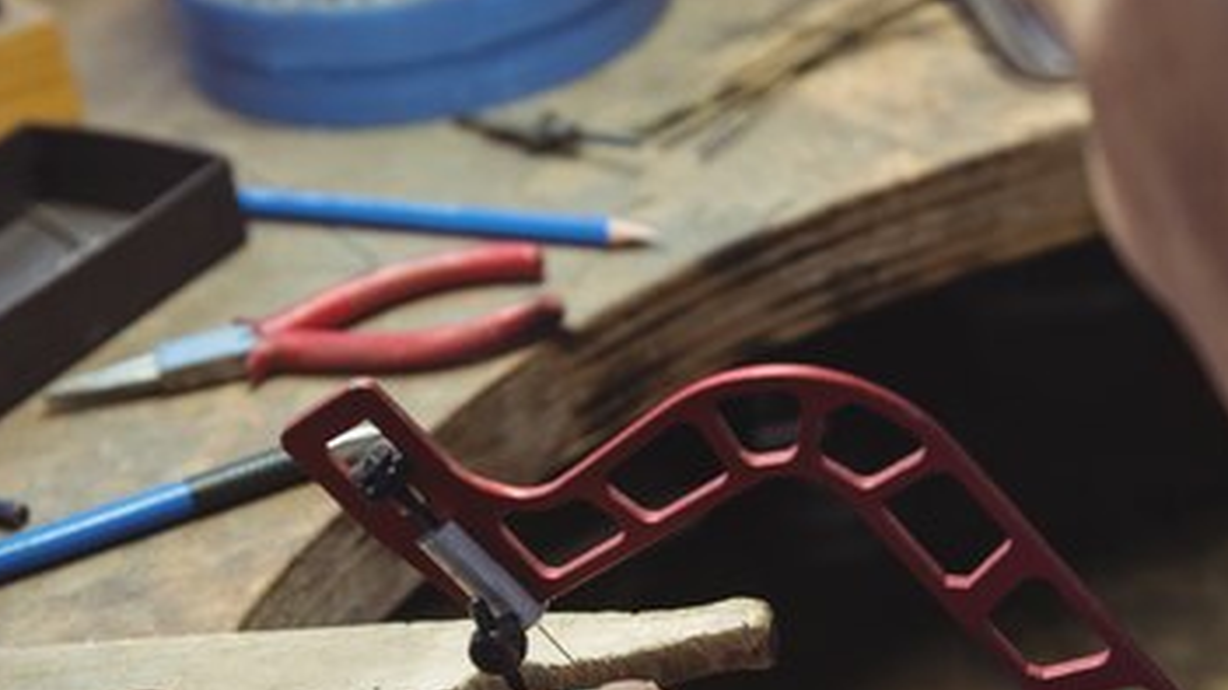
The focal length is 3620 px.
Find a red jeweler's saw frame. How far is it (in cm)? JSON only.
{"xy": [862, 478], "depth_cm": 66.0}
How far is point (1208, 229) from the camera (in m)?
0.533
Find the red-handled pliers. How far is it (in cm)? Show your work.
Position in the image: (334, 334)
Opposite edges: (43, 394), (558, 295)
Size in pixels = √((558 - 43)² + (394 - 295)²) = 524 px
True size ≈ 11.6 cm
Distance from the camera = focal length × true size / size in pixels = 3620 × 11.6 / 524 = 80.1 cm
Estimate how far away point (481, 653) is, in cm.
66.4
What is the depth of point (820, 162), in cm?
88.1
